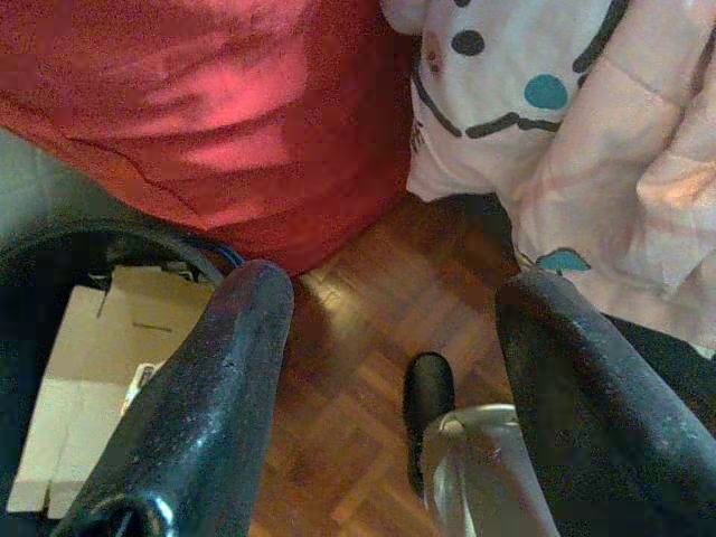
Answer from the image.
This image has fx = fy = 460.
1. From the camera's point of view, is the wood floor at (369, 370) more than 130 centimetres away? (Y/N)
N
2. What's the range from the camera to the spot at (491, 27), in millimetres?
About 267 millimetres.
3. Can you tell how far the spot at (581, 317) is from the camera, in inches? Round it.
3 inches from the camera.
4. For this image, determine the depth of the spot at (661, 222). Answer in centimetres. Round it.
25 centimetres.
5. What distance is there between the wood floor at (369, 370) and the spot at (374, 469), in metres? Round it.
My estimate is 0.13 metres.
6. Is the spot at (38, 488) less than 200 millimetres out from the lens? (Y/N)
N
